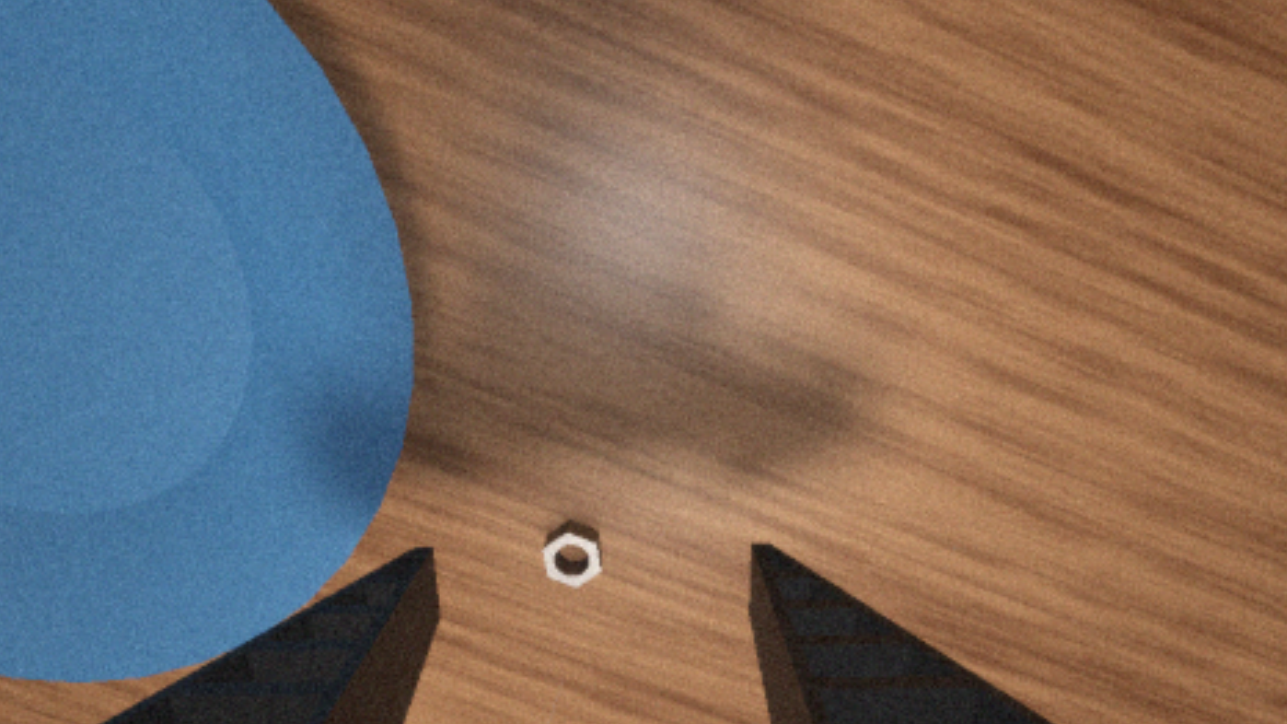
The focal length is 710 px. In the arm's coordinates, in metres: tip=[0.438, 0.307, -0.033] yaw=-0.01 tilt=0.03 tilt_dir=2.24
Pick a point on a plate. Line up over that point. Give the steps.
Plate: pixel (45, 261)
Spot straight below the gripper: (604, 497)
Offset right in the picture ≈ -0.121 m
Offset up in the picture ≈ 0.060 m
Picture right, in the arm's axes = (cos(yaw), sin(yaw)) = (cos(-0.01), sin(-0.01)) = (1.000, -0.010)
Picture up, in the arm's axes = (-sin(yaw), cos(yaw)) = (0.010, 1.000)
Move = offset right × picture right + offset up × picture up = -0.121 × (1.000, -0.010) + 0.060 × (0.010, 1.000) = (-0.120, 0.061) m
Goal = tip + move = (0.438, 0.307) + (-0.120, 0.061) = (0.318, 0.368) m
Distance to move = √((-0.120)² + 0.061²) = 0.135 m
Lined up before moving (within 0.02 m)? 0.135 ≥ 0.02, so no
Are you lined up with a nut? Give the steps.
Nut: pixel (567, 565)
Spot straight below the gripper: (604, 497)
Offset right in the picture ≈ -0.010 m
Offset up in the picture ≈ -0.017 m
Picture right, in the arm's axes = (cos(yaw), sin(yaw)) = (cos(-0.01), sin(-0.01)) = (1.000, -0.010)
Picture up, in the arm's axes = (-sin(yaw), cos(yaw)) = (0.010, 1.000)
Move = offset right × picture right + offset up × picture up = -0.010 × (1.000, -0.010) + (-0.017) × (0.010, 1.000) = (-0.010, -0.017) m
Goal = tip + move = (0.438, 0.307) + (-0.010, -0.017) = (0.428, 0.290) m
Distance to move = √((-0.010)² + (-0.017)²) = 0.01972 m
Lined up (within 0.02 m)? 0.01972 < 0.02, so yes
